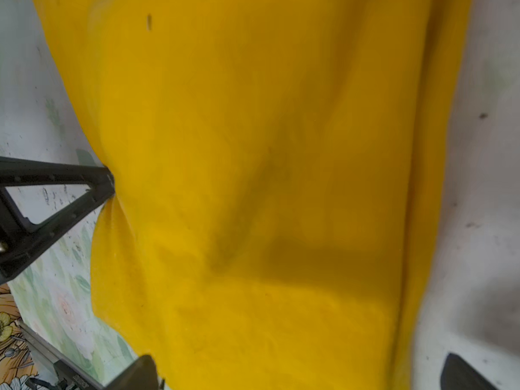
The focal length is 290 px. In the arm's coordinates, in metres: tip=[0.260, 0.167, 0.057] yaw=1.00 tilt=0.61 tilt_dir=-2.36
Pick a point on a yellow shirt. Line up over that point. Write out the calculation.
Yellow shirt: pixel (251, 157)
Going straight down, the gripper lands at: (319, 338)
Offset right in the image ≈ -0.026 m
Offset up in the image ≈ 0.062 m
Image right, in the arm's axes = (cos(yaw), sin(yaw)) = (cos(1.00), sin(1.00)) = (0.540, 0.841)
Image up, in the arm's axes = (-sin(yaw), cos(yaw)) = (-0.841, 0.540)
Move = offset right × image right + offset up × image up = -0.026 × (0.540, 0.841) + 0.062 × (-0.841, 0.540) = (-0.066, 0.012) m
Target = tip + move = (0.260, 0.167) + (-0.066, 0.012) = (0.194, 0.179) m
Length of the move = √((-0.066)² + 0.012²) = 0.067 m
Lined up before the move (within 0.02 m)? 0.067 ≥ 0.02, so no
